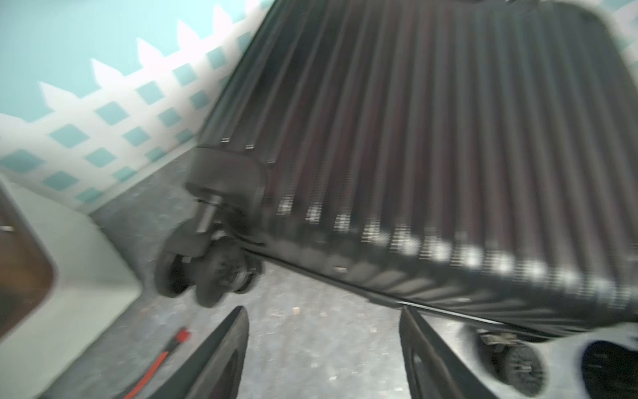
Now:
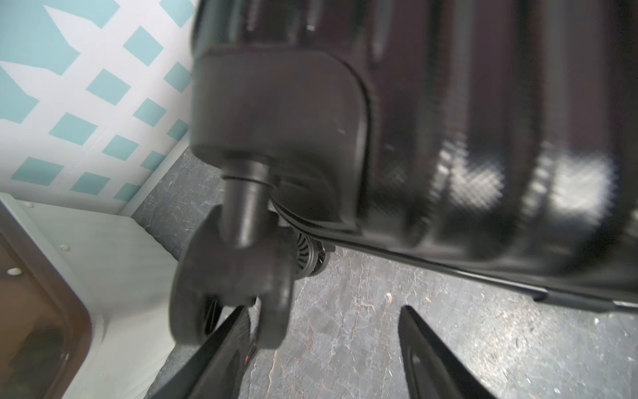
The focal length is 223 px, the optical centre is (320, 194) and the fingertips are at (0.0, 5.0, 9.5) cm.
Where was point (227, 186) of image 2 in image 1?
[199, 205]
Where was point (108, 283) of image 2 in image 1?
[69, 258]
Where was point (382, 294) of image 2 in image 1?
[292, 307]
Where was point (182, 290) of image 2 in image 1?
[165, 250]
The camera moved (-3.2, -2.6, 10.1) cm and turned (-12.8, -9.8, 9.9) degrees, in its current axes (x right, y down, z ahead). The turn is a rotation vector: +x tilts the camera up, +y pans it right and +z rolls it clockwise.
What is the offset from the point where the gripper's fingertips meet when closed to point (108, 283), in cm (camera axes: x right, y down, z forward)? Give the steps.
In image 1: (69, 258)
Lens distortion: small
Corrected for the turn = (69, 258) rotated by (12.8, 9.8, -9.9) degrees = (159, 232)
Shift in x = 159 - 108 = 51 px
Pixels from centre = 159 - 320 = -161 px
Depth = (focal length * move right - pixels from centre * move ahead) / shift = (223 * (-3.2) - (-161) * 10.1) / 51 = (-713.6 - (-1626.1)) / 51 = 912.5 / 51 = 17.9 cm
Right of the camera ≈ -17.1 cm
Down from the camera ≈ 6.7 cm
From the fingertips = (right, down, depth) - fingertips = (-17.1, 6.7, 17.9) - (0.0, 5.0, 9.5) = (-17.1, 1.7, 8.4) cm
Between the fingers? no
